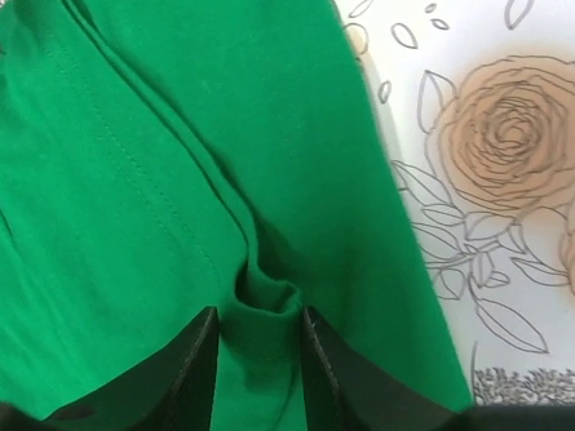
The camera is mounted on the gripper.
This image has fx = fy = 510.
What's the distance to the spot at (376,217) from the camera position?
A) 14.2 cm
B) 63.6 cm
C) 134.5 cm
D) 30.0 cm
A
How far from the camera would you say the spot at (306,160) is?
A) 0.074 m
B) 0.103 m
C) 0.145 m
C
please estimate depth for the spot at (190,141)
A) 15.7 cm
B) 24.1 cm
A
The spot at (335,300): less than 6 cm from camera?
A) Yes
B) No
B
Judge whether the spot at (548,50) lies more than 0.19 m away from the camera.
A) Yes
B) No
B
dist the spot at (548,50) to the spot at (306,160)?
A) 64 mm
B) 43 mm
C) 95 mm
A
